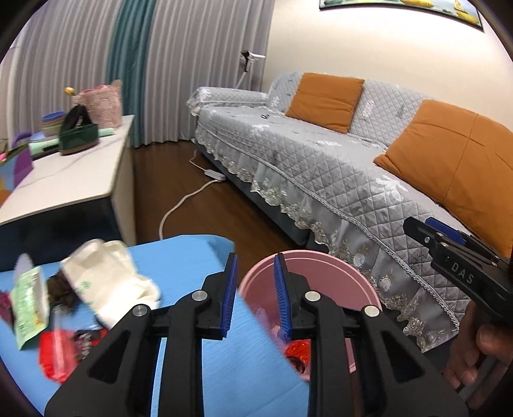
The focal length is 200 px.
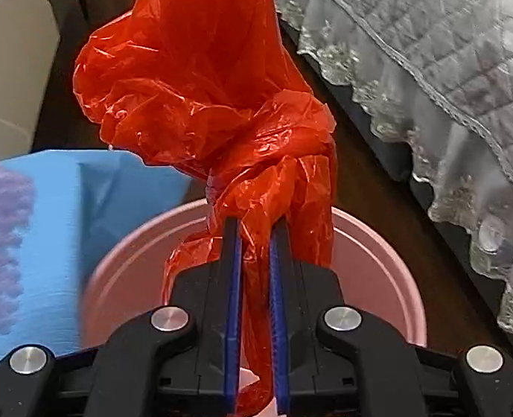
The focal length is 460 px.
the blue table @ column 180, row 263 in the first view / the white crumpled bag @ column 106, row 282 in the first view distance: 0.11m
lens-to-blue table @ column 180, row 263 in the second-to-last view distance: 0.26m
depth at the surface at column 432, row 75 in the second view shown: 0.45m
